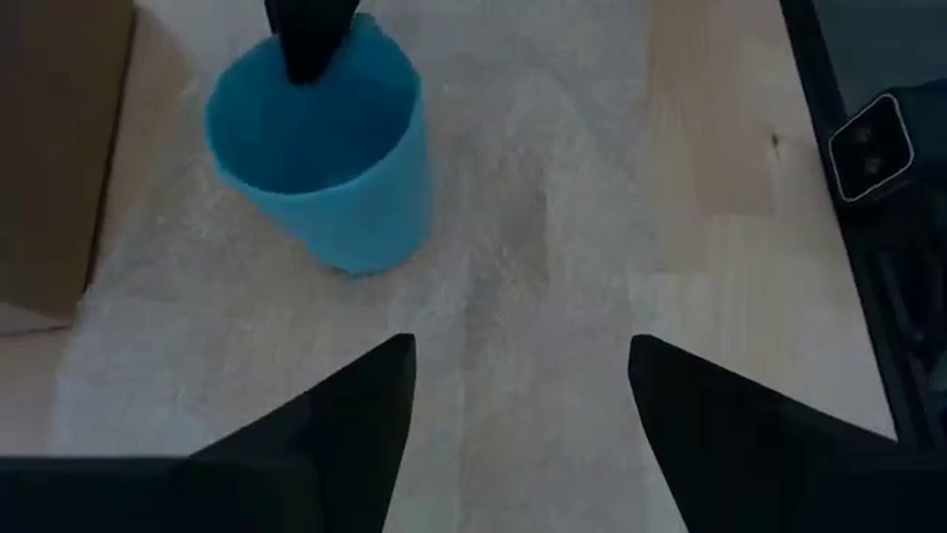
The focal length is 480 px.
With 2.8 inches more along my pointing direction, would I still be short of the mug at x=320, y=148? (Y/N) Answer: Y
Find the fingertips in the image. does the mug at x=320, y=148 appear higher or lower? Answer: higher
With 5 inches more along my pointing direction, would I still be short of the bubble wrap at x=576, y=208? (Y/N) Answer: Y
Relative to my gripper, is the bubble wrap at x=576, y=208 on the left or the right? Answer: right
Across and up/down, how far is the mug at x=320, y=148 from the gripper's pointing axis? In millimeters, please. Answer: 94 millimeters to the left, then 30 millimeters up
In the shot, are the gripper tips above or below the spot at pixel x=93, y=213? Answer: below
